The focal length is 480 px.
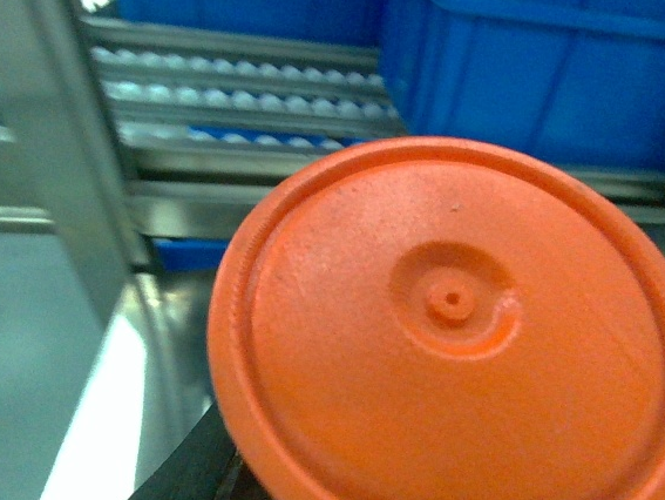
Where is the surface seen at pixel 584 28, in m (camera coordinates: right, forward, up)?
(0.249, 0.452, 0.219)

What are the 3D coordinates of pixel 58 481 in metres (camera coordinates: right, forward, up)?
(-0.167, 0.291, -0.142)

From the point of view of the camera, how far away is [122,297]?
1.422ft

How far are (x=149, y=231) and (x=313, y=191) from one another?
0.41 metres

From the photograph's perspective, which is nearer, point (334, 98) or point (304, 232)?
point (304, 232)

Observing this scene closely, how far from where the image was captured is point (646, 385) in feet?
0.20

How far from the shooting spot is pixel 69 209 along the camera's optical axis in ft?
1.31

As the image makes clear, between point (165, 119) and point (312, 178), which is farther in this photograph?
point (165, 119)

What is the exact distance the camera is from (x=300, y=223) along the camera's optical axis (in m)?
0.07

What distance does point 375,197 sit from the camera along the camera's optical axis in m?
0.07

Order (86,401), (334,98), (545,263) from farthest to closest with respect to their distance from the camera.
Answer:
(334,98) > (86,401) > (545,263)

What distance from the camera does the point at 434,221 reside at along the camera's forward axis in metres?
0.06

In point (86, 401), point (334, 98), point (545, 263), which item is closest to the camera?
point (545, 263)

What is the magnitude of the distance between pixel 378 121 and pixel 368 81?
0.14 m

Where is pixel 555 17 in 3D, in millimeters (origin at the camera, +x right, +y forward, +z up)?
(216, 446, 227)

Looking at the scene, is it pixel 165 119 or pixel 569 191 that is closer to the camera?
pixel 569 191

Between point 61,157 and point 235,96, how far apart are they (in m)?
0.37

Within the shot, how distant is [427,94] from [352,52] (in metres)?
0.40

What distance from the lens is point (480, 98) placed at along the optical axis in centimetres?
49.2

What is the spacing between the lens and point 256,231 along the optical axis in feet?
0.21

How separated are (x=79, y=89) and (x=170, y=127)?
0.888ft

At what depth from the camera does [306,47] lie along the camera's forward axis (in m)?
0.83

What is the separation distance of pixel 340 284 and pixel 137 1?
91.6 centimetres
